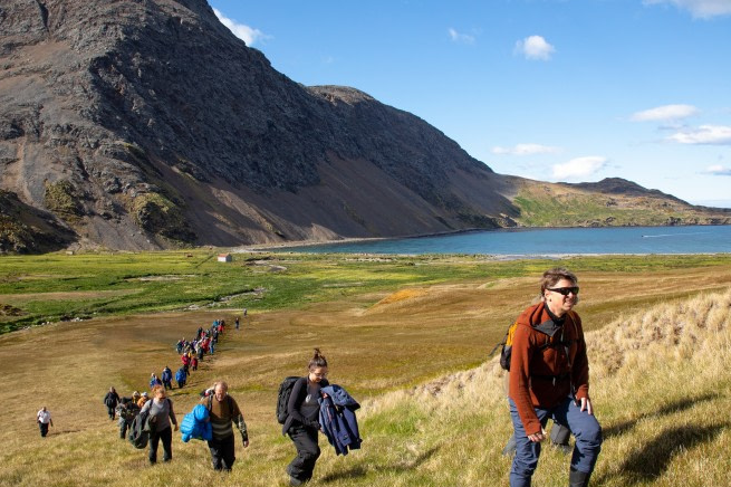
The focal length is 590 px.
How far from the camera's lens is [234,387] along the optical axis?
30886mm

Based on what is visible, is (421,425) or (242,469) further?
(421,425)

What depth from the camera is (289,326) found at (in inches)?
2157

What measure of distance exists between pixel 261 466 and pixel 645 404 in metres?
7.45

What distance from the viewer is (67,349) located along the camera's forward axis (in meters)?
45.7

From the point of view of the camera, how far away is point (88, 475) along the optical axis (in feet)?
46.7

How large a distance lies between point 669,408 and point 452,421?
5191 mm

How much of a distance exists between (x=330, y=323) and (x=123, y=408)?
35.0m

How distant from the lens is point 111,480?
13177 mm

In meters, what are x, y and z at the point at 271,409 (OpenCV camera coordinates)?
(-3.99, 7.13, 25.59)

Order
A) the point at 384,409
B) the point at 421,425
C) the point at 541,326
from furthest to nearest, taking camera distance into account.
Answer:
the point at 384,409
the point at 421,425
the point at 541,326

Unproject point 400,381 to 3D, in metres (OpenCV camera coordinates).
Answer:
(1.64, 6.44, 27.44)

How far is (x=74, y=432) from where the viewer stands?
79.1 ft

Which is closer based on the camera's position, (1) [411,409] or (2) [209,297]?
(1) [411,409]

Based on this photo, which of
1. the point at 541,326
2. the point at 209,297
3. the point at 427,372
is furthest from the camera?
the point at 209,297

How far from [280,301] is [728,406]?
68350 millimetres

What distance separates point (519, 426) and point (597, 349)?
41.9 ft

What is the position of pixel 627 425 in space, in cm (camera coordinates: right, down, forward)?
(408, 283, 899)

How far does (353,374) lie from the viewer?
3090cm

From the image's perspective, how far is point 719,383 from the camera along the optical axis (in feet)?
34.7

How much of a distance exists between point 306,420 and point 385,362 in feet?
78.6

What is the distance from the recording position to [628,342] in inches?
683

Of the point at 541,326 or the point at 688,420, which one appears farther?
the point at 688,420
